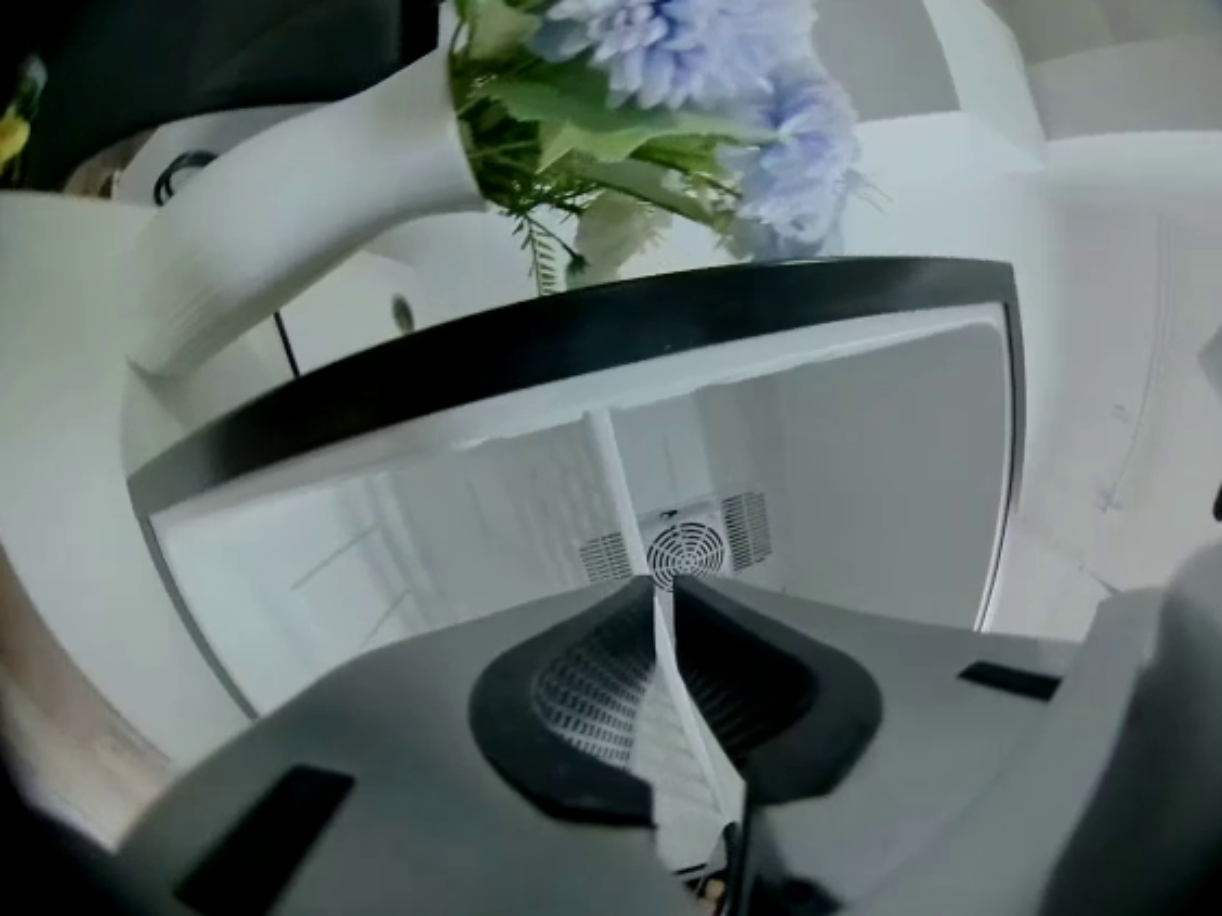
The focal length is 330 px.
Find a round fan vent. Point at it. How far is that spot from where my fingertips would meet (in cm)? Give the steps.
Where the fingertips would meet: pixel (680, 568), depth: about 11.0 cm
Round fan vent: pixel (686, 548), depth: about 30.8 cm
Forward = object depth - fingertip depth = 30.8 - 11.0 = 19.8 cm
Right of the fingertips: about 2.1 cm
Down from the fingertips: about 7.5 cm
Straight-line distance = sqrt(forward^2 + right^2 + down^2) = sqrt(19.8^2 + 2.1^2 + 7.5^2) = 21.3 cm
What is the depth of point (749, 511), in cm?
32.1
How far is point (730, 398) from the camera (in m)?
0.303
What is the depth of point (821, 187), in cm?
6.4
